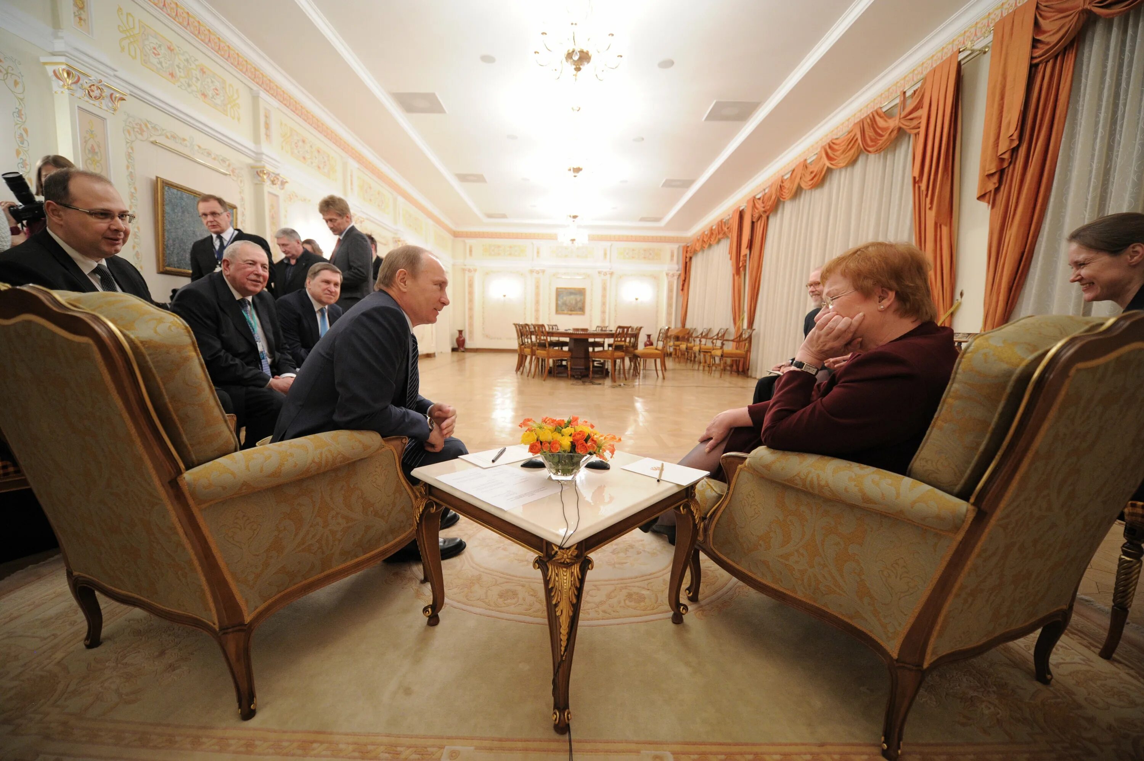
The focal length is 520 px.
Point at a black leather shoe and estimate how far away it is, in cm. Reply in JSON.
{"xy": [415, 553], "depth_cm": 164.8}
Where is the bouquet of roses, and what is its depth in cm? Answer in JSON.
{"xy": [566, 437], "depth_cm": 122.8}
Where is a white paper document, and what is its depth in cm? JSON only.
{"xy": [502, 485], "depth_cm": 123.4}
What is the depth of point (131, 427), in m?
0.91
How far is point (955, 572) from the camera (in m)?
0.92
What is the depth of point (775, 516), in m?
1.17
